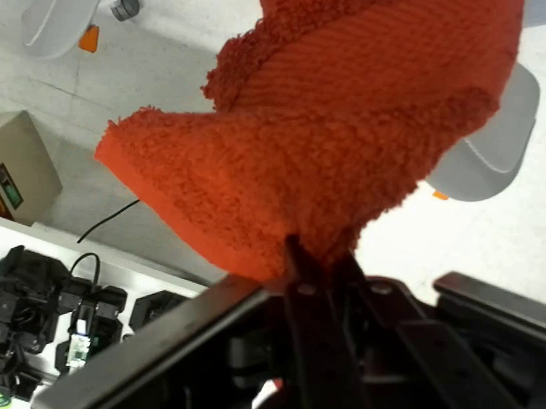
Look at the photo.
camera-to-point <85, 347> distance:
849 millimetres.
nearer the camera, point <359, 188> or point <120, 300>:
Point <359, 188>.
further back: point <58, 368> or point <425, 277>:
Point <425, 277>.
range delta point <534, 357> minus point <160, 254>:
-1488 millimetres.
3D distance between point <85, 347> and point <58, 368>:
107 millimetres.
